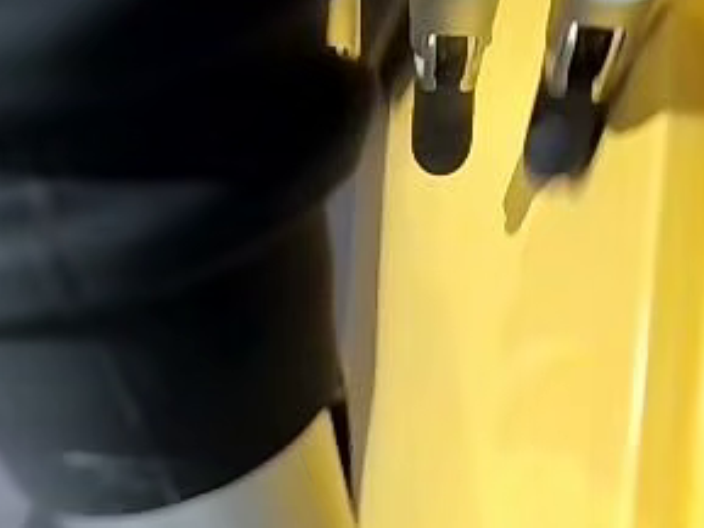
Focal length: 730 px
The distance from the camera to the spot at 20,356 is 0.07 m.
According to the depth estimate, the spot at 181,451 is 0.08 m from the camera.
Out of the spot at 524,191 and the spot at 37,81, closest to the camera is the spot at 37,81.
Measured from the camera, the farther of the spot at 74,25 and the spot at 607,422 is the spot at 607,422.
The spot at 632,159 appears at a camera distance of 0.13 m.
